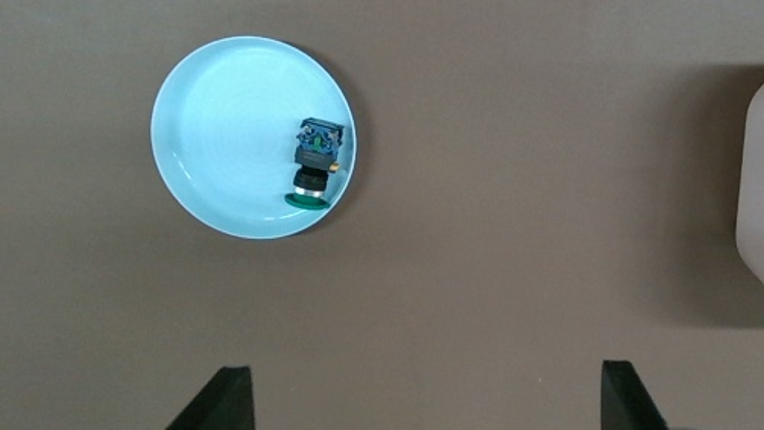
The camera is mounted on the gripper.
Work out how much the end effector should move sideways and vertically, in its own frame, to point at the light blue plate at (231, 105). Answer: 8.1 inches to the left; 2.8 inches up
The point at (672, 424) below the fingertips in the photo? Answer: yes
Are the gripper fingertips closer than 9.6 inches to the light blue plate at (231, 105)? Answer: no
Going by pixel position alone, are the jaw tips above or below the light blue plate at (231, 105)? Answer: below
